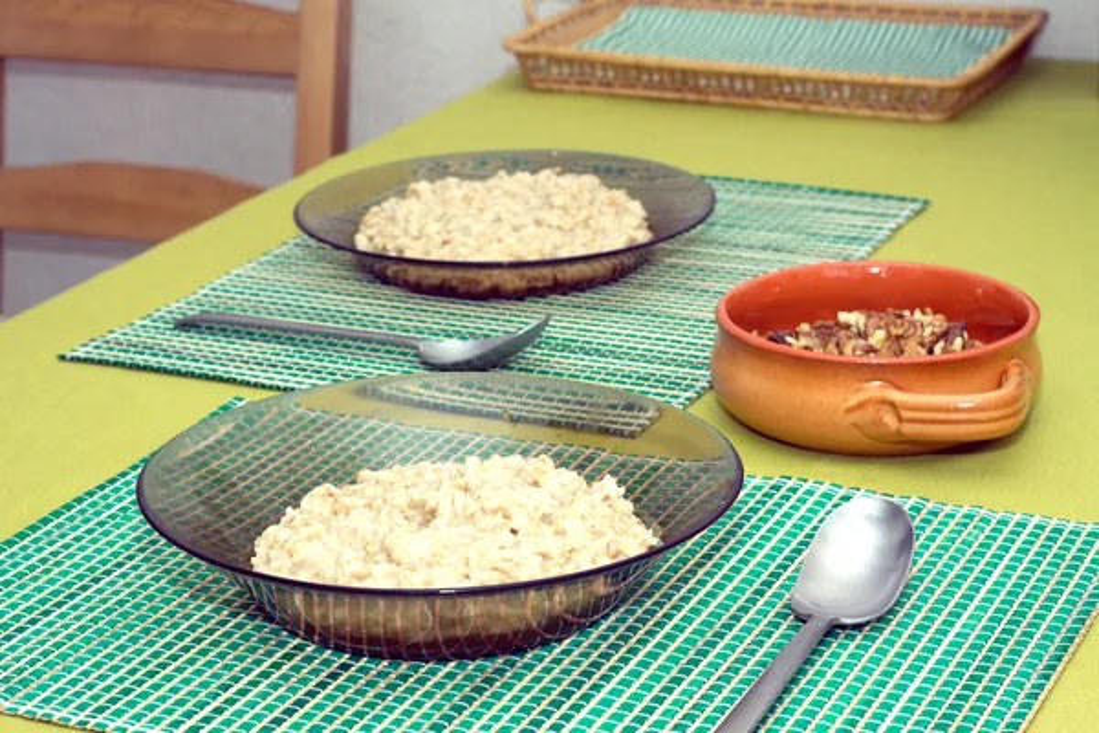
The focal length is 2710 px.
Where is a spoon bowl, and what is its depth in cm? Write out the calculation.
Position in the image: (480, 349)
Opposite edges: (420, 360), (548, 323)
Span in the image = sqrt((548 - 420)^2 + (360 - 323)^2) = 133 px
True span ≈ 6.0 cm
Distance from the camera = focal length * true span / span in the image = 2710 * 6.0 / 133 = 122.3 cm
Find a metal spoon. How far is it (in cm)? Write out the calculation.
Position in the image: (425, 349)
Opposite edges: (180, 319), (528, 345)
Span in the image = sqrt((528 - 180)^2 + (345 - 319)^2) = 349 px
True span ≈ 15.7 cm
Distance from the camera = focal length * true span / span in the image = 2710 * 15.7 / 349 = 121.9 cm
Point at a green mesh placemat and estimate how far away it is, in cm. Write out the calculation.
Position in the image: (577, 339)
Opposite edges: (65, 354), (922, 207)
Span in the image = sqrt((922 - 65)^2 + (354 - 207)^2) = 870 px
True span ≈ 42.0 cm
Distance from the camera = focal length * true span / span in the image = 2710 * 42.0 / 870 = 130.8 cm
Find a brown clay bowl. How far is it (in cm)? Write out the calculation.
Position in the image: (876, 383)
Opposite edges: (715, 358), (1041, 365)
Span in the image = sqrt((1041 - 715)^2 + (365 - 358)^2) = 326 px
True span ≈ 13.5 cm
Distance from the camera = focal length * true span / span in the image = 2710 * 13.5 / 326 = 112.2 cm
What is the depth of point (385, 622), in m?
0.958
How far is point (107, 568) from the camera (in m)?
1.035
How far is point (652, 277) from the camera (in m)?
1.361
